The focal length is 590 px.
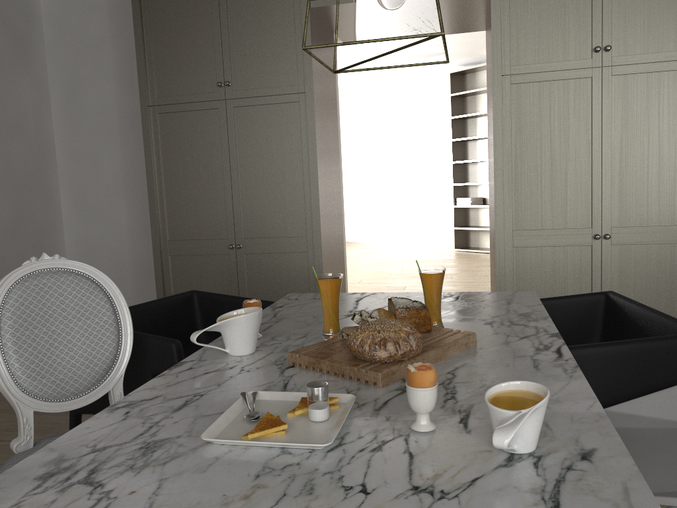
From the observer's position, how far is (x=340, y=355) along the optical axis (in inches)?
48.7

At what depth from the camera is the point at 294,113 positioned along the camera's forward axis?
3.26m

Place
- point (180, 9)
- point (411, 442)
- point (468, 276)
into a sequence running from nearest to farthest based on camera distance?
point (411, 442), point (180, 9), point (468, 276)

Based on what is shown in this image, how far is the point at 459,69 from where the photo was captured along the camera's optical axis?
769 cm

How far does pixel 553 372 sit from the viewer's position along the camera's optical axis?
1154mm

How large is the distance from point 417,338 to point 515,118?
2.17 meters

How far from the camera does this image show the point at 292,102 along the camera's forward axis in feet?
10.7

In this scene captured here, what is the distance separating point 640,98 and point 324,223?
5.71 ft

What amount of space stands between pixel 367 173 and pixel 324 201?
643cm

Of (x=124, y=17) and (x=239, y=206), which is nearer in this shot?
(x=239, y=206)

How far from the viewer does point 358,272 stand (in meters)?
6.54

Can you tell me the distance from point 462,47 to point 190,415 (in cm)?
654

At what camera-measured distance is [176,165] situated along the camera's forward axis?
3457 millimetres

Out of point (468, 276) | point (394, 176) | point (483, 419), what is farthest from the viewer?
point (394, 176)

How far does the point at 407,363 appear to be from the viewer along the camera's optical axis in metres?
1.17

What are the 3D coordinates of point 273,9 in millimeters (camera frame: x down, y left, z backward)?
(-1341, 358, -3219)

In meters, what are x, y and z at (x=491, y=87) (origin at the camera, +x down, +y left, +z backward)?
(-0.88, -0.81, -3.09)

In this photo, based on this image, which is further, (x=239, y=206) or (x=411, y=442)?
(x=239, y=206)

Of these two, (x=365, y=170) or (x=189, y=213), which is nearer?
(x=189, y=213)

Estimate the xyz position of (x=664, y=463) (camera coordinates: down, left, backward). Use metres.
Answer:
(0.39, -0.61, -1.10)

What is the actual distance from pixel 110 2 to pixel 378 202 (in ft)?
19.9

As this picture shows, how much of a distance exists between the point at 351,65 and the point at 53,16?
11.4 ft

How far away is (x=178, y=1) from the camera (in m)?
3.33
